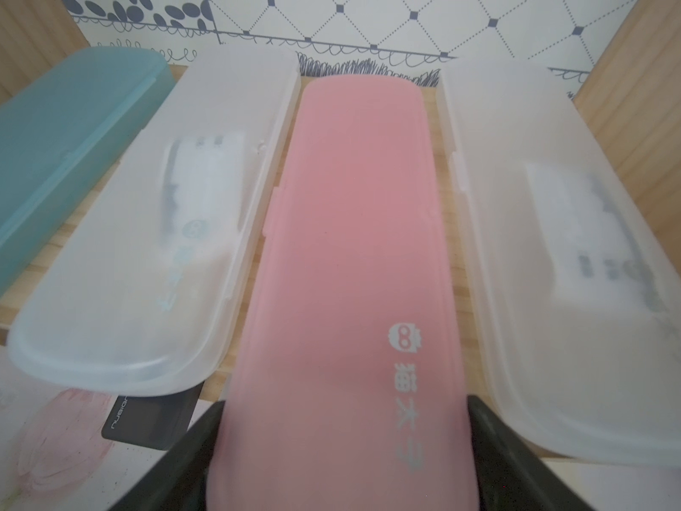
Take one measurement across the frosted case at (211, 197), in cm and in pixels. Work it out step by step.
True size ~ 19.4 cm
Opposite edges: (85, 388), (297, 68)
Size in the image = sqrt((297 - 85)**2 + (388 - 68)**2) = 384 px
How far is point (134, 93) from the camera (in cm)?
18.0
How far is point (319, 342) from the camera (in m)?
0.095
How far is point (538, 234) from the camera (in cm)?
11.9
